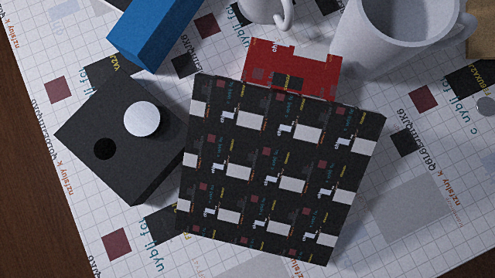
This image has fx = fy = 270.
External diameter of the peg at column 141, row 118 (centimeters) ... 3.7 cm
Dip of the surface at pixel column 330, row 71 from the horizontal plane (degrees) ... 0°
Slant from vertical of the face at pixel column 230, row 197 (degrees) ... 61°
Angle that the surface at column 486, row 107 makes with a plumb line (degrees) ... 90°
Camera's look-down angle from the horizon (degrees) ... 82°
